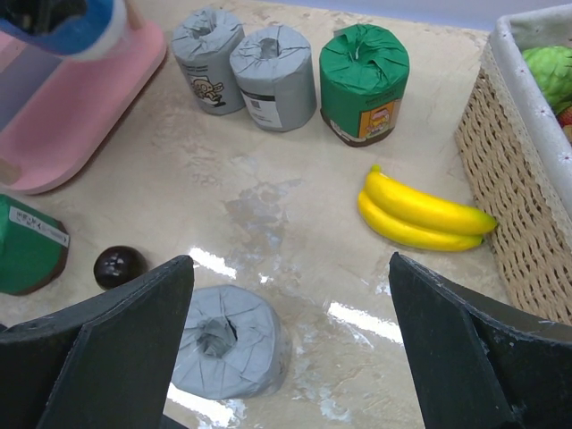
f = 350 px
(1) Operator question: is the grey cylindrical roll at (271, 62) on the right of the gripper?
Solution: no
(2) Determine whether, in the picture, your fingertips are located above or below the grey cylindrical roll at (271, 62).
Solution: below
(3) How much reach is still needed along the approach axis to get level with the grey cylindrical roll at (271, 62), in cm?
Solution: 36.7 centimetres
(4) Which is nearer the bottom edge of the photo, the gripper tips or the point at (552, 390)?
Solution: the point at (552, 390)
